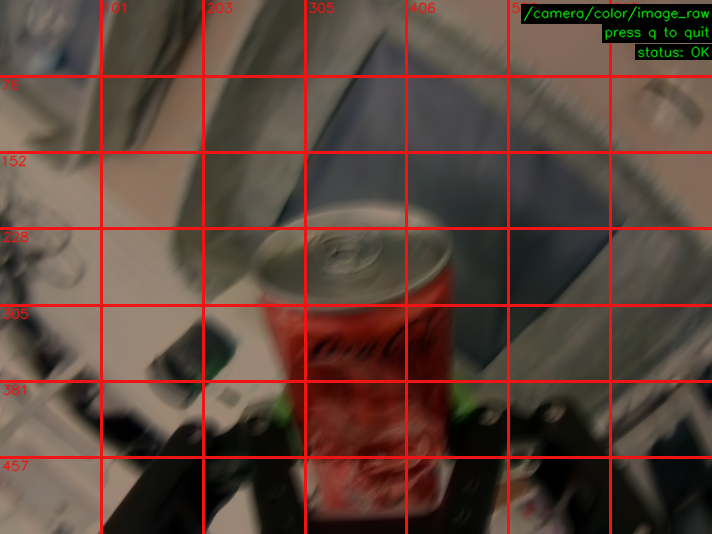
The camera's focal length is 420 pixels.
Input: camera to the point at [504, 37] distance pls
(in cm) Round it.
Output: The range from the camera to the point at [504, 37] is 23 cm.
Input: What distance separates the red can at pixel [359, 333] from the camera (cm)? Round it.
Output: The red can at pixel [359, 333] lies at roughly 10 cm from the camera.
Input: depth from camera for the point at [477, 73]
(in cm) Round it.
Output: The range from the camera to the point at [477, 73] is 23 cm.
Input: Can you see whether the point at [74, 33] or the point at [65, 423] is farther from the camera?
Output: Depth comparison of the point at [74, 33] and the point at [65, 423]: the farther is the point at [65, 423].
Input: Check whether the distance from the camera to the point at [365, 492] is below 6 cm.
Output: no
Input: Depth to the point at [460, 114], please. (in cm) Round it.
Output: The range from the camera to the point at [460, 114] is 25 cm.
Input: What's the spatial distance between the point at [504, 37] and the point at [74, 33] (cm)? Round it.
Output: From the point at [504, 37] to the point at [74, 33] it is 38 cm.
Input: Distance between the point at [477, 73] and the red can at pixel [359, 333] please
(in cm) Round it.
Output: The distance separating the point at [477, 73] and the red can at pixel [359, 333] is roughly 21 cm.
